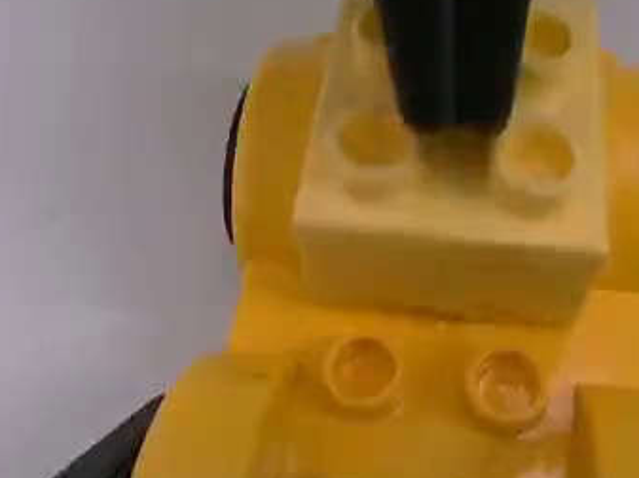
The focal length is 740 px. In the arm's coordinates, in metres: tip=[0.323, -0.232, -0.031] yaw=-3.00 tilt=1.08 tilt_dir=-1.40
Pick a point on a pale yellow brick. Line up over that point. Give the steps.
Pale yellow brick: pixel (452, 258)
Where the gripper would land: (423, 429)
Offset right in the picture ~ 0.005 m
Offset up in the picture ~ 0.009 m
Picture right, in the arm's axes = (cos(yaw), sin(yaw)) = (cos(-3.00), sin(-3.00)) = (-0.990, -0.141)
Picture up, in the arm's axes = (-sin(yaw), cos(yaw)) = (0.141, -0.990)
Move = offset right * picture right + offset up * picture up = 0.005 * (-0.990, -0.141) + 0.009 * (0.141, -0.990) = (-0.004, -0.010) m
New position = tip + move = (0.323, -0.232) + (-0.004, -0.010) = (0.319, -0.242) m
Distance to move = sqrt((-0.004)**2 + (-0.010)**2) = 0.011 m
Lined up before the move (within 0.02 m)? 0.011 < 0.02, so yes
